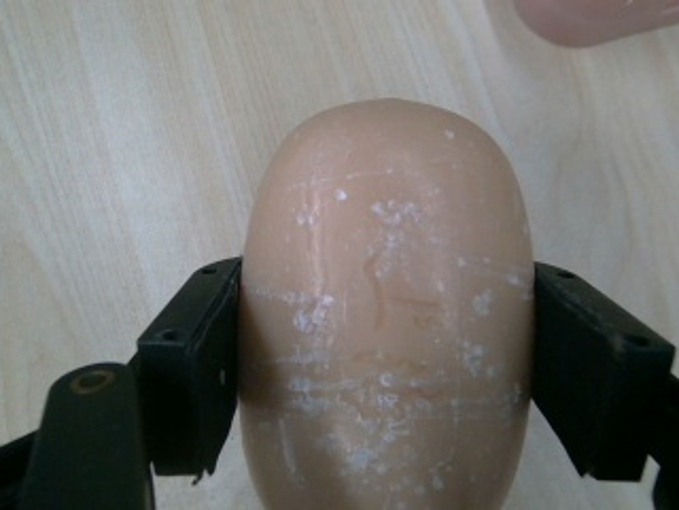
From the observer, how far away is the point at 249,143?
14.8 cm

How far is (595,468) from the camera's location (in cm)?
7.0

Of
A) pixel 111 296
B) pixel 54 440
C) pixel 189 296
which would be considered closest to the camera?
pixel 54 440

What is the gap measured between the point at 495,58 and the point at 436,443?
130 mm

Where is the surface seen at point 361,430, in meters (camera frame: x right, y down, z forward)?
(0.003, 0.026, 0.067)

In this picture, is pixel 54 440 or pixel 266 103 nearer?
pixel 54 440

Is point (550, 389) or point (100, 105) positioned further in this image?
point (100, 105)

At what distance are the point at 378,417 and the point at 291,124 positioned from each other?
107 mm

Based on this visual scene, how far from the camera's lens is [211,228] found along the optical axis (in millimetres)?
145

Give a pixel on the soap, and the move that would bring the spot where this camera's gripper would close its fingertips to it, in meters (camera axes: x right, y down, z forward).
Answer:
(389, 309), offset (0.000, 0.001, -0.045)

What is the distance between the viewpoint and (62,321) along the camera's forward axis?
142 mm

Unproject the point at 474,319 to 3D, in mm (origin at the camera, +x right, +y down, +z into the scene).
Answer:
(20, 10, 70)

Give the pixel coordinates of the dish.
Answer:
[618, 18]

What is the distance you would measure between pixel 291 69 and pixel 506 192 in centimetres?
10.0

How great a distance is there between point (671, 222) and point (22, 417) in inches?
8.30

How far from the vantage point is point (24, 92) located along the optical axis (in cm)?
14.9

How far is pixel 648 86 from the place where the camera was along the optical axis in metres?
0.151

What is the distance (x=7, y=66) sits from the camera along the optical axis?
0.150 m

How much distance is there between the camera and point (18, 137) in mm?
148
